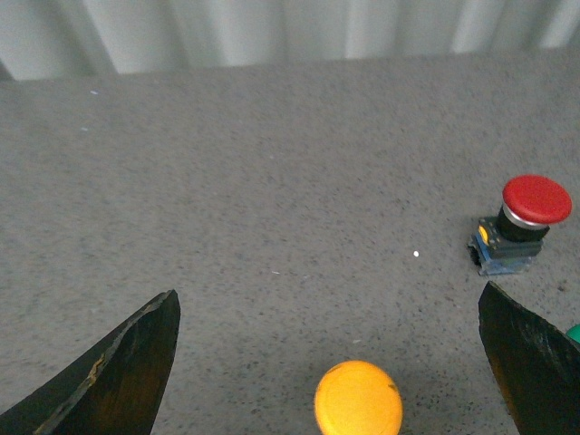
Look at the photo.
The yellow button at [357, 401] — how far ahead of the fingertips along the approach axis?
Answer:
Around 2.0 cm to go.
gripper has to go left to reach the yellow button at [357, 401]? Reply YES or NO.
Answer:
NO
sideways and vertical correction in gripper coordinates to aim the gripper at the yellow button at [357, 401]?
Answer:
You'd move 2.1 cm to the right and 7.6 cm down.
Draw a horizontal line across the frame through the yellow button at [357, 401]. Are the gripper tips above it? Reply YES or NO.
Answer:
YES.
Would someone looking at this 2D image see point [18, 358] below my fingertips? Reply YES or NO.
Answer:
YES.
